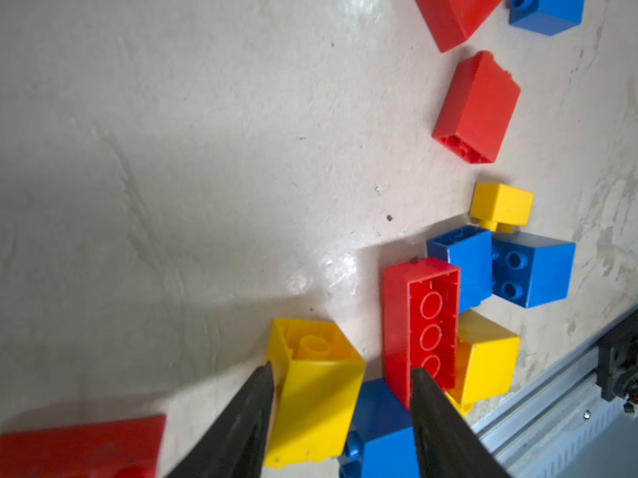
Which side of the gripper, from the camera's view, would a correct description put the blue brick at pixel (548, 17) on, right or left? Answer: right
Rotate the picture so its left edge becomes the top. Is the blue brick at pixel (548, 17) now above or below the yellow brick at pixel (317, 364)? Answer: below
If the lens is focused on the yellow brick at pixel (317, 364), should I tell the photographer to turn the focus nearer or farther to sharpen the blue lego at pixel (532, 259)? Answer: farther
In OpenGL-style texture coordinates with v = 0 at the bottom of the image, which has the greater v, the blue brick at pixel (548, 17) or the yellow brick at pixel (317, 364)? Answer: the blue brick
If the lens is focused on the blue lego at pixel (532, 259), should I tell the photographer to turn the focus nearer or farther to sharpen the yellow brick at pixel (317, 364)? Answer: nearer
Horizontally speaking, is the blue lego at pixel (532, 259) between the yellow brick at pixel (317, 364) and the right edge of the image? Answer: yes
